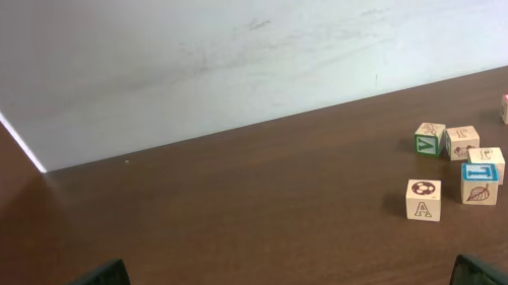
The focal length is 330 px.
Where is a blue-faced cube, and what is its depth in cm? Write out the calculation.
Location: (480, 179)
Edge pixels: (480, 163), (480, 204)
Span in pixels = 204 - 163 = 41 px
Real span ≈ 4.0 cm
Distance = focal length × real span / span in pixels = 330 × 4.0 / 41 = 32.2 cm
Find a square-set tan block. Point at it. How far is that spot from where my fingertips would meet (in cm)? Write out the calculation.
Where the fingertips would meet: pixel (288, 275), depth ≈ 9.5 cm
Square-set tan block: pixel (424, 189), depth ≈ 32.1 cm
Forward = object depth - fingertip depth = 32.1 - 9.5 = 22.6 cm
Right of the fingertips ≈ 13.0 cm
Down from the fingertips ≈ -0.4 cm
Distance = √(forward² + right² + down²) = √(22.6² + 13.0² + (-0.4)²) = 26.1 cm
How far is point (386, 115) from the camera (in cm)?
54.0
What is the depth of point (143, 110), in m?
0.62
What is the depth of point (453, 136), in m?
0.39
